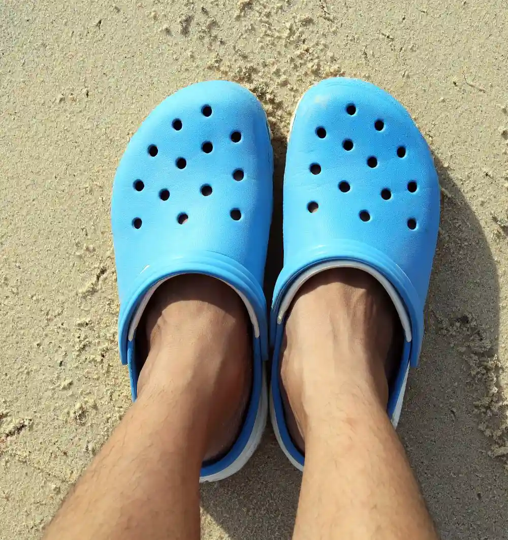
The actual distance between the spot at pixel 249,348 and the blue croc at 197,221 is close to 4 inches.
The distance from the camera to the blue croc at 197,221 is 22 inches.
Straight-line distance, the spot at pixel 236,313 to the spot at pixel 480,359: 7 inches.
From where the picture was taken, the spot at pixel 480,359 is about 22 inches away.
